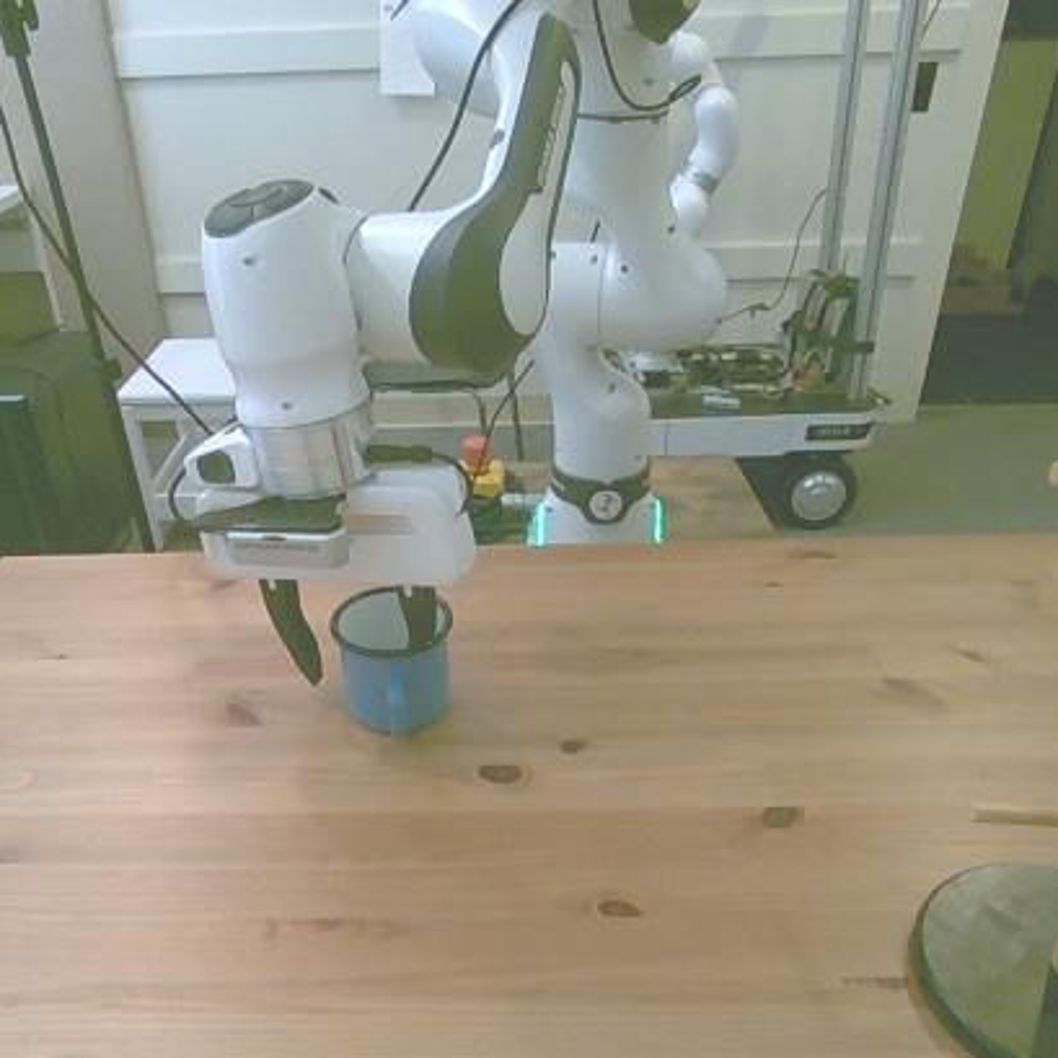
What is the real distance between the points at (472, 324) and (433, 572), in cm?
16.4
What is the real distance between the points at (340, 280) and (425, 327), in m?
0.058
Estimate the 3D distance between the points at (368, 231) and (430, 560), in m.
0.214
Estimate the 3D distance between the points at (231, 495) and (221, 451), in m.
0.035
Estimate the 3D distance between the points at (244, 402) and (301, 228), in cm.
11.2
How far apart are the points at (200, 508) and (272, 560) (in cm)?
6.1
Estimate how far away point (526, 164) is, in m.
0.635
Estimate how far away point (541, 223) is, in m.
0.650
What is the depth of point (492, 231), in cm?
60.8
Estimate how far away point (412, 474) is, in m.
0.662
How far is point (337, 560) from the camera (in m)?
0.704
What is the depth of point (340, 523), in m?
0.690
